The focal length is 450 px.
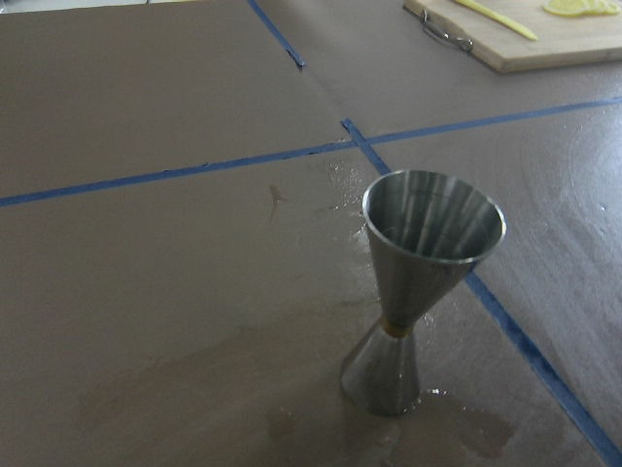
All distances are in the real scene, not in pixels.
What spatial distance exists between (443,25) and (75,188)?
482mm

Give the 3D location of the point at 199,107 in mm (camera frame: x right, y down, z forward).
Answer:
(-104, -120, 422)

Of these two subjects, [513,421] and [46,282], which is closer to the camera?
[513,421]

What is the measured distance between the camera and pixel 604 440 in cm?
21.6

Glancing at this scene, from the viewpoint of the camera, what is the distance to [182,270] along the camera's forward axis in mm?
280

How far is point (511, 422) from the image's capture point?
0.221 metres

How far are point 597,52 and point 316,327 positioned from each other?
20.08 inches

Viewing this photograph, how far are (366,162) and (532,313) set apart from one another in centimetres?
17.0

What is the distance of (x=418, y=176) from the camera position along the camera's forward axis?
0.172 metres

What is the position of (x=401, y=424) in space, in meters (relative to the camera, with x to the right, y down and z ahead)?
(0.044, 0.091, 0.218)

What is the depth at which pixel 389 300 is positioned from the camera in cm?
17.8

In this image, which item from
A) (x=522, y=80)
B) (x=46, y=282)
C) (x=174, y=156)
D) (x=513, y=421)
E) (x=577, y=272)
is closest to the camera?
(x=513, y=421)

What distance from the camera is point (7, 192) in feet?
1.067

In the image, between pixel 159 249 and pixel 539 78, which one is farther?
pixel 539 78

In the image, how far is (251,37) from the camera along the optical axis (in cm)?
54.7

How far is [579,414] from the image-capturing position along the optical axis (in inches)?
8.84

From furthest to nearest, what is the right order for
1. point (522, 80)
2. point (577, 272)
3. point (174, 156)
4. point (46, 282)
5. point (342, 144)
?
point (522, 80) → point (342, 144) → point (174, 156) → point (577, 272) → point (46, 282)

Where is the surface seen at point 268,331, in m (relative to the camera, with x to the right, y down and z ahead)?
(-0.024, 0.053, 0.252)

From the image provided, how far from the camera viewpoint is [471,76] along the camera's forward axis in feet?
1.632

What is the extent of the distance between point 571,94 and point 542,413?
0.382m

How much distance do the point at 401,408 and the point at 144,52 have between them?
0.466 meters

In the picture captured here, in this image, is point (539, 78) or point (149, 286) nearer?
point (149, 286)

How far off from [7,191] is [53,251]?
81mm
